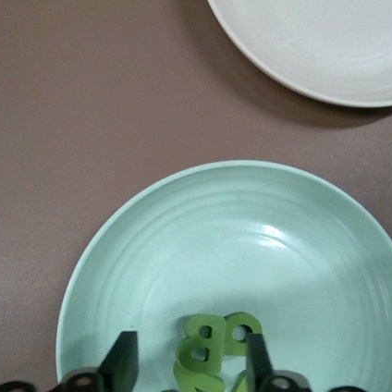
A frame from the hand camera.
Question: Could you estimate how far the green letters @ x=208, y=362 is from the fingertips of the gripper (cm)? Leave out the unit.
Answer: 4.2

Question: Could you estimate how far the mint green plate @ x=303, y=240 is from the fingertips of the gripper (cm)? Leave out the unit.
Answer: 9.9

